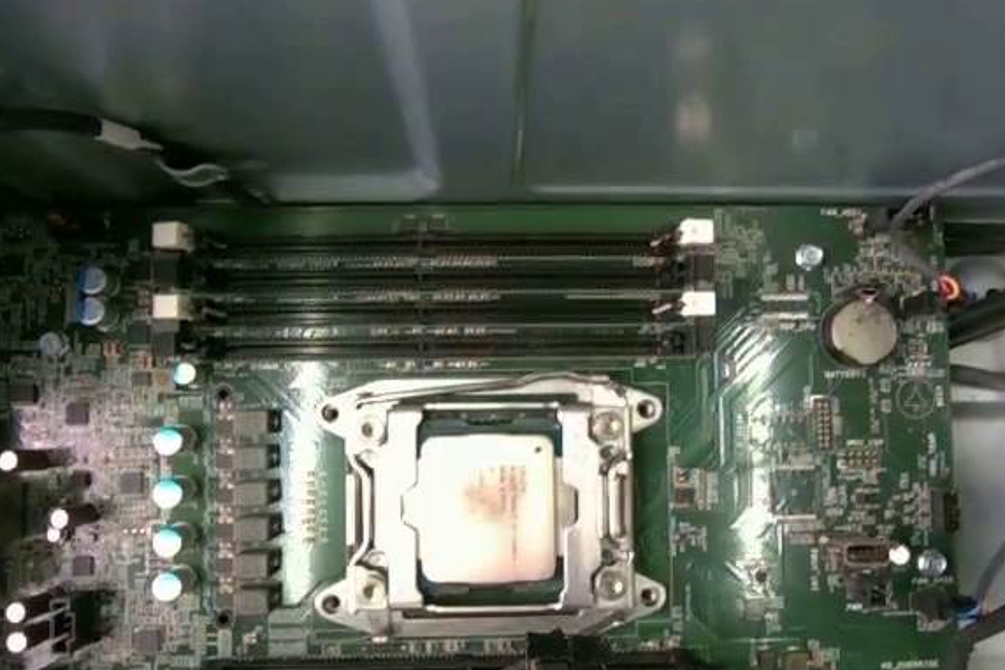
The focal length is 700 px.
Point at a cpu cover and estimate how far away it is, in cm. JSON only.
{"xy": [371, 512], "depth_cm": 20.1}
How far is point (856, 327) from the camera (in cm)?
20.8
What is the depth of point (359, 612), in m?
0.203
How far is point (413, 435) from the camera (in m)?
0.201
